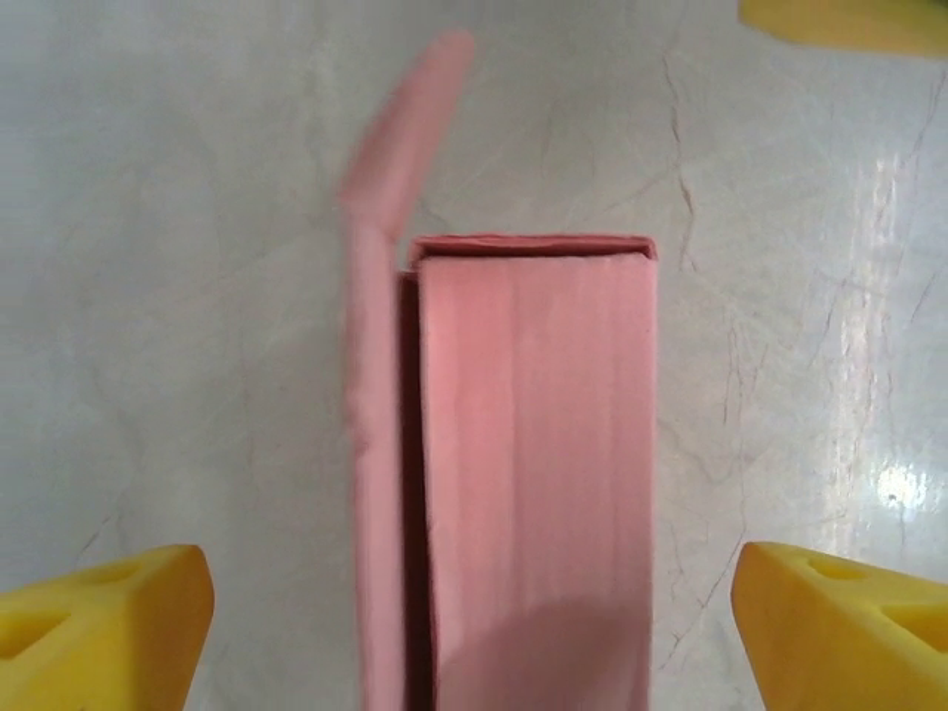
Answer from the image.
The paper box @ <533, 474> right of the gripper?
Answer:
yep
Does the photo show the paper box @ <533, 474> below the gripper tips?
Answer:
nope
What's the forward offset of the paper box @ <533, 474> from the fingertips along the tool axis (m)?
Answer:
0.007 m
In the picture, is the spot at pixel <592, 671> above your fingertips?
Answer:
nope
